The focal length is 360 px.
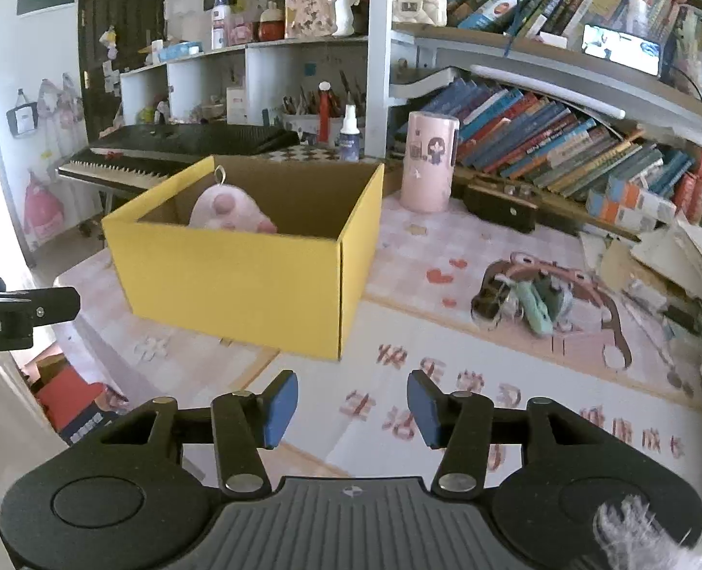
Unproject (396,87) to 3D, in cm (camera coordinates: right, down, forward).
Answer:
(9.2, -40.1, 65.7)

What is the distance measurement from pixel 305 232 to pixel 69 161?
1.184m

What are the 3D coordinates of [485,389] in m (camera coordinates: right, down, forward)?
(0.118, 0.092, 0.295)

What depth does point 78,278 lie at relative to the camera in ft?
1.355

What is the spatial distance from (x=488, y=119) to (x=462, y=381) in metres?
0.573

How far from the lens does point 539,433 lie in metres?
0.069

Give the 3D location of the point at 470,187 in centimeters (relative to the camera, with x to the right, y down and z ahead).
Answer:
(20.5, -16.9, 58.4)

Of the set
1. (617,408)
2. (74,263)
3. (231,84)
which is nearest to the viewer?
(617,408)

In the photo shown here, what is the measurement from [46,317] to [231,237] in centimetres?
15.2

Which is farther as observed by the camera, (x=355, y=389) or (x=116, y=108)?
(x=116, y=108)

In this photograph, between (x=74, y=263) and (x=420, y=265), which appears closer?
(x=420, y=265)

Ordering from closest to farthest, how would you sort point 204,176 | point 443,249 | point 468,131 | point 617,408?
point 617,408 → point 204,176 → point 443,249 → point 468,131

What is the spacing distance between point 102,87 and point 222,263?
7.693ft

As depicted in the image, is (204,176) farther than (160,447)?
Yes

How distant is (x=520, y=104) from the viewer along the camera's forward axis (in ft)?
1.958

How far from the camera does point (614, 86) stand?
49.4cm

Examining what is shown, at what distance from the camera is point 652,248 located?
0.476 meters

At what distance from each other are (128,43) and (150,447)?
215.9 cm

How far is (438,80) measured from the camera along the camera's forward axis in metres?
0.619

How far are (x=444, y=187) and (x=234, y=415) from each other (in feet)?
1.857

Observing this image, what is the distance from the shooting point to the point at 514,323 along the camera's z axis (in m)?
0.369

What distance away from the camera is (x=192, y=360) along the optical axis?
0.309m

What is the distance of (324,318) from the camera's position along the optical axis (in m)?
0.292
